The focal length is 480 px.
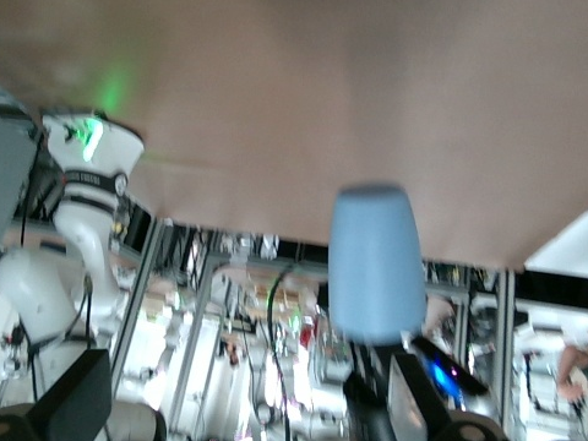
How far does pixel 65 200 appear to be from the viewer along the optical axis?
0.95 m

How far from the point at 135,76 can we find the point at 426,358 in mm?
619

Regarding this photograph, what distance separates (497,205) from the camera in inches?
40.26

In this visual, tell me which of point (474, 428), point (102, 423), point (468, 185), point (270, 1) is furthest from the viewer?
point (468, 185)

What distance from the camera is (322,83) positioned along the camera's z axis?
70.6 centimetres

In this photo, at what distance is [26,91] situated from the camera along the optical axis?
89.5 cm

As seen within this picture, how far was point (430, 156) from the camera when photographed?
2.829 ft

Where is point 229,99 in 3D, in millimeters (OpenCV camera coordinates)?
(-110, -205, 797)

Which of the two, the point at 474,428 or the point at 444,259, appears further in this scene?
the point at 444,259

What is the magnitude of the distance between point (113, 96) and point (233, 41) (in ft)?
1.07

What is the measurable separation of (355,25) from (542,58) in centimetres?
23.0

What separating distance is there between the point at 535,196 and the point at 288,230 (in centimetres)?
74.5

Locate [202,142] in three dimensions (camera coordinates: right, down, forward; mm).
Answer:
(-191, -163, 982)

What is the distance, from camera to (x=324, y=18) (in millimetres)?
573

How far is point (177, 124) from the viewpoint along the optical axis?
92.0 centimetres

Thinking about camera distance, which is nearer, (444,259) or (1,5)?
(1,5)

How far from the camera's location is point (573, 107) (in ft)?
2.15

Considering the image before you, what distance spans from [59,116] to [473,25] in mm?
832

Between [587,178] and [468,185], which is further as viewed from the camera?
[468,185]

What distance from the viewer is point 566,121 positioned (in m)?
0.69

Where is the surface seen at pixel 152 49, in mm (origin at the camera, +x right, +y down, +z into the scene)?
(-212, -256, 694)

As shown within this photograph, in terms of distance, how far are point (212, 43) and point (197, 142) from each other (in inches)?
13.87

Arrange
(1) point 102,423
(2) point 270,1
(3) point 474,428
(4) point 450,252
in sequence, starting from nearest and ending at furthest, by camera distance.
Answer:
(3) point 474,428, (1) point 102,423, (2) point 270,1, (4) point 450,252
